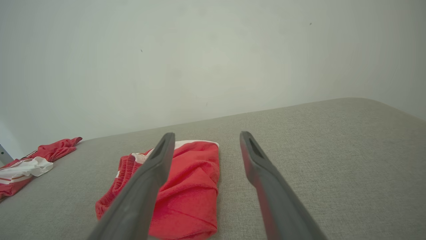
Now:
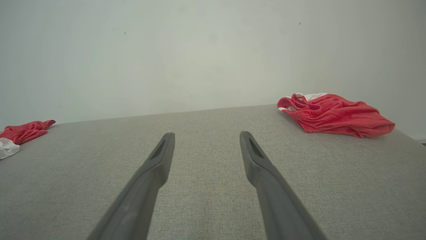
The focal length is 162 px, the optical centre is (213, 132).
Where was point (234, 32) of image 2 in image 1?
[245, 39]
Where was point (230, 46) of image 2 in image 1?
[242, 53]
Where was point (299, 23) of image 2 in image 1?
[310, 24]
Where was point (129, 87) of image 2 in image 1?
[147, 101]
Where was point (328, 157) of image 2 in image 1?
[357, 156]
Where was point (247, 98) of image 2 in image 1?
[262, 102]
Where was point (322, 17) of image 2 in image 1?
[333, 15]
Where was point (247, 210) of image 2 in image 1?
hidden
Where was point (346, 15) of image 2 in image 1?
[357, 11]
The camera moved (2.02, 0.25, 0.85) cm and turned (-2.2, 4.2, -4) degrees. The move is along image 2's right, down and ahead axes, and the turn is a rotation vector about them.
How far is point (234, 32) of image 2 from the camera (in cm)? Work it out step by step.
In image 1: (245, 39)
Lens distortion: small
With the camera's turn undone = (245, 39) rotated by (2.2, -4.2, 4) degrees = (240, 34)
Shift in x = 240 - 234 = 6 px, too small to triangulate
Depth by eye ≈ 52.2 cm
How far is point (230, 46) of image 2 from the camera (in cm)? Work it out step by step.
In image 1: (242, 53)
Lens distortion: small
With the camera's turn undone = (242, 53) rotated by (2.2, -4.2, 4) degrees = (236, 48)
Shift in x = 236 - 230 = 6 px, too small to triangulate
Depth by eye ≈ 54.1 cm
